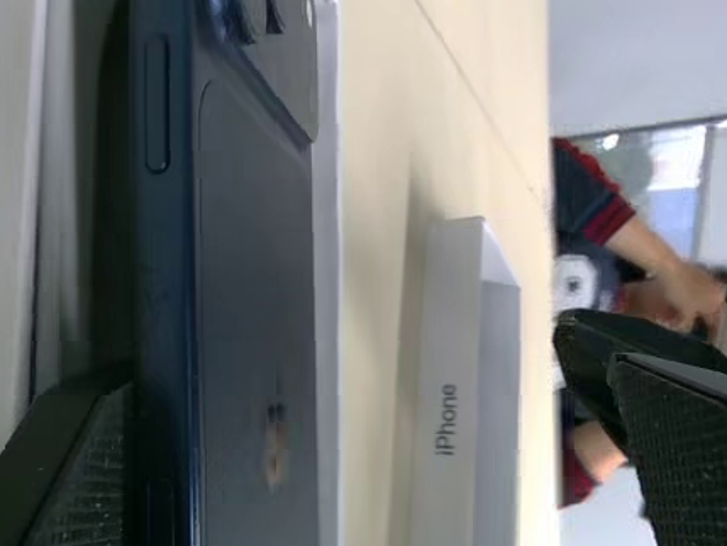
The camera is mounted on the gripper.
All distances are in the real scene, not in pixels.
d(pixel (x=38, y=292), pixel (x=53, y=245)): 7 mm.
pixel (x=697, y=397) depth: 78 mm.
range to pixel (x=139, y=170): 88 mm.
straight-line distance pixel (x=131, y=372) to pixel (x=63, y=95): 43 mm.
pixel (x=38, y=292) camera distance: 90 mm.
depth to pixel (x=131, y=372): 84 mm.
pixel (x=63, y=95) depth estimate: 97 mm.
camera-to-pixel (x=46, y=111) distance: 95 mm.
